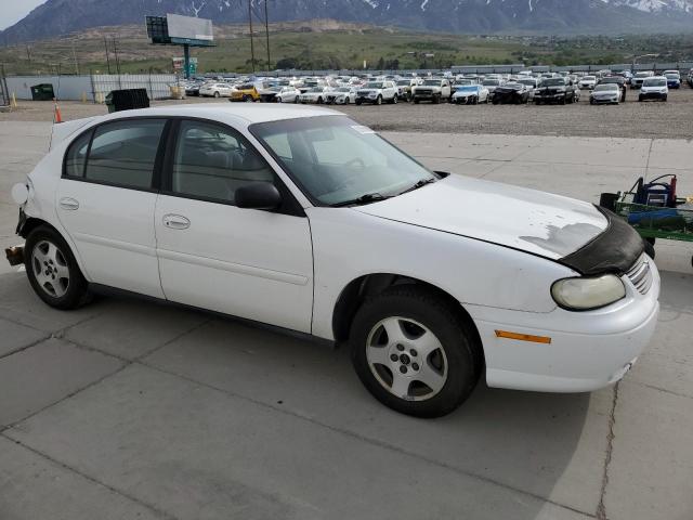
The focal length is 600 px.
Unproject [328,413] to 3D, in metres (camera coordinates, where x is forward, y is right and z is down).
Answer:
(3.31, -0.10, 0.85)

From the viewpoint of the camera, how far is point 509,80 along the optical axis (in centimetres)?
4266

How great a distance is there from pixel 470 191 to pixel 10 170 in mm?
11302

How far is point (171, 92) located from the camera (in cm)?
4950

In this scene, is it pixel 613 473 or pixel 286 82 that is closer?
pixel 613 473

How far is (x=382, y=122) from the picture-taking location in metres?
23.3

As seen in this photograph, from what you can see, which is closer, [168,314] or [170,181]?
[170,181]

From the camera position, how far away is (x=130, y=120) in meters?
4.14

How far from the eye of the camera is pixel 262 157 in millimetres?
3508

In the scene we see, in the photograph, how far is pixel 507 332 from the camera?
2.84m

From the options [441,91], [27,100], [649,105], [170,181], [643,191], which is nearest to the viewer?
[170,181]

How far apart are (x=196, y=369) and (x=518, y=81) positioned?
125 feet

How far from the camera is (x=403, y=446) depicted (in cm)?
301

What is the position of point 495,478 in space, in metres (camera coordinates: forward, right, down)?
(2.79, 0.70, 1.02)

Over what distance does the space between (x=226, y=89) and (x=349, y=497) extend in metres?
51.9

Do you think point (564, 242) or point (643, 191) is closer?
point (564, 242)

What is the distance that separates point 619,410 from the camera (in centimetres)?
333

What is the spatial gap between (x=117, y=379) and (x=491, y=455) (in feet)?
7.43

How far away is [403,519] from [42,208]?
3480 millimetres

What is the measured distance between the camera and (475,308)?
2.90 m

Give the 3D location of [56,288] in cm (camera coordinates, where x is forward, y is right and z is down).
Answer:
(465, -226, 22)

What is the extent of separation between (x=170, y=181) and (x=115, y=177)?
542 mm

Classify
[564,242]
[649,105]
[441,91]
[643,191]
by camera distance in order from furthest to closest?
[441,91] → [649,105] → [643,191] → [564,242]
